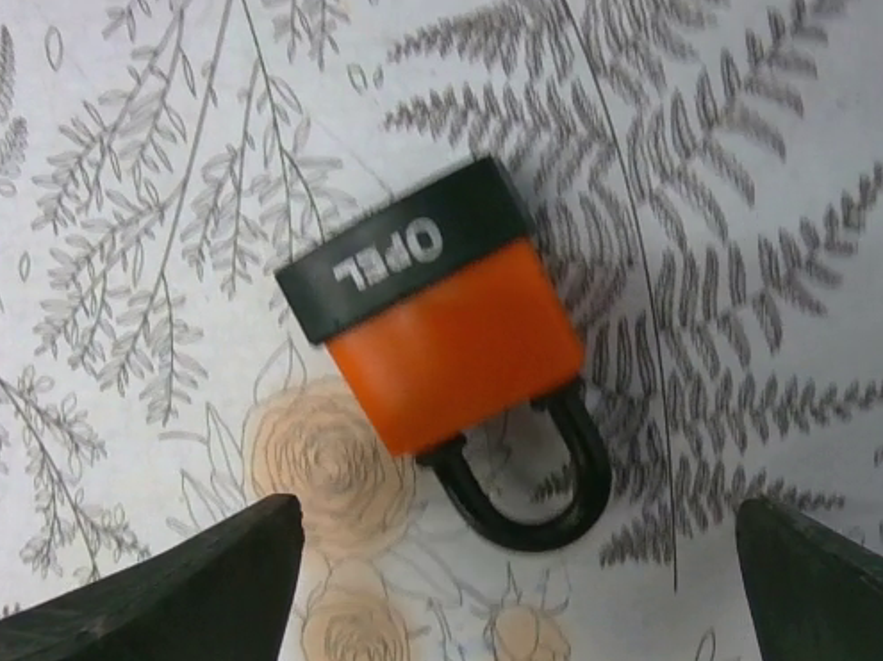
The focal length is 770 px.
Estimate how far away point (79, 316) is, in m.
0.172
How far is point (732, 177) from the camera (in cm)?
14.3
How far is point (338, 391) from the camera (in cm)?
16.4
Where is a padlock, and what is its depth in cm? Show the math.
Location: (423, 296)
Opposite edges: (381, 209), (557, 547)
Apparent size = sqrt((557 - 381)**2 + (547 - 209)**2) = 381 px
True size ~ 7.1 cm
Distance = focal length * true size / apparent size = 770 * 7.1 / 381 = 14.3 cm
